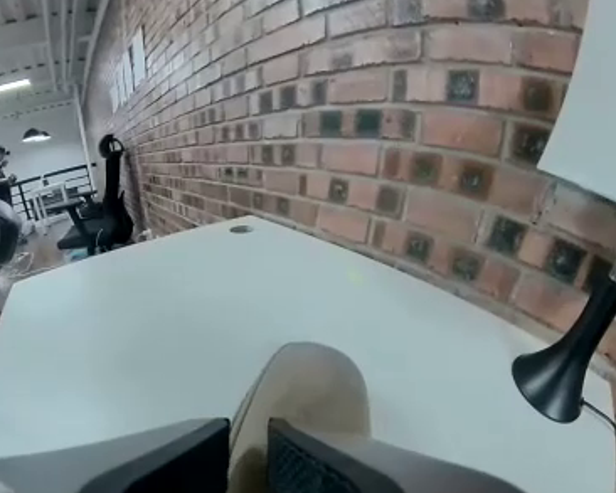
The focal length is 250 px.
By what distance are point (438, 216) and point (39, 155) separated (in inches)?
231.45

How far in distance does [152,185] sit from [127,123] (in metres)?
0.68

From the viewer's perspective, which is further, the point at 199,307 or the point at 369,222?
the point at 369,222

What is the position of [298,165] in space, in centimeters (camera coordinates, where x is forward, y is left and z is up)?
(55.5, 1.7, 17.4)

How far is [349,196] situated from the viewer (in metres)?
0.49

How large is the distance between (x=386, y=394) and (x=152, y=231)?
1.89m

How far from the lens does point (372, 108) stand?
1.358 feet

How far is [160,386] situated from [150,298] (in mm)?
163

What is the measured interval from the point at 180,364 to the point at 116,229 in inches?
78.86

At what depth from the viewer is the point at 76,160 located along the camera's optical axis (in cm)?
362.3

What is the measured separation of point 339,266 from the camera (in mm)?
440

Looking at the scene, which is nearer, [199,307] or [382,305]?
[199,307]

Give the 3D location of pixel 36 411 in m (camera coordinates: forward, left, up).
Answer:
(0.117, 0.246, -0.144)

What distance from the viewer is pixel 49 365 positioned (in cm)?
16.6

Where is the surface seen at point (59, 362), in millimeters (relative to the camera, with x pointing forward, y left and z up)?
(174, 268, -118)

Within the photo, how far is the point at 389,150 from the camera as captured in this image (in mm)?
415

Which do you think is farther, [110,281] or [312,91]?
[312,91]

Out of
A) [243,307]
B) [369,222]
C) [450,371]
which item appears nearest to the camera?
[450,371]

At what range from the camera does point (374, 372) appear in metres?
0.23

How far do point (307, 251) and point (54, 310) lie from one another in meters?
0.44

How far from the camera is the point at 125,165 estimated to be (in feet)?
6.09

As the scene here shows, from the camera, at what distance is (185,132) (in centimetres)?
89.5

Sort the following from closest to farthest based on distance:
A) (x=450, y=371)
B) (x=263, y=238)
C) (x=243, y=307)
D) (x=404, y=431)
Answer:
(x=404, y=431)
(x=450, y=371)
(x=243, y=307)
(x=263, y=238)
